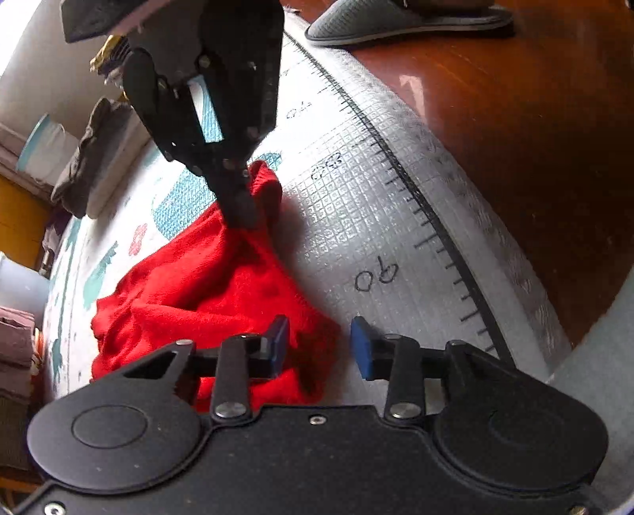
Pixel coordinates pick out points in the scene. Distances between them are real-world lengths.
From the spot at (270, 108) to the spot at (277, 281) it is 101 mm.
The distance separating the spot at (177, 195) and the spot at (323, 315) is roughly 285 mm.
Measured from the camera, the spot at (323, 315) is 159 mm away.
